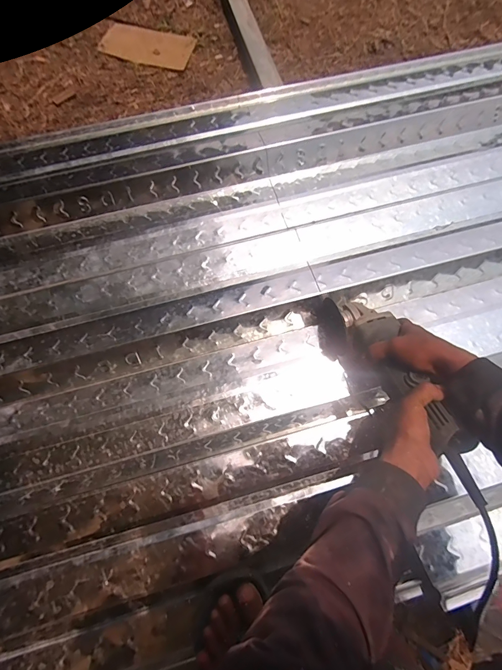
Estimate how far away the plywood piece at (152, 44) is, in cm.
98.4
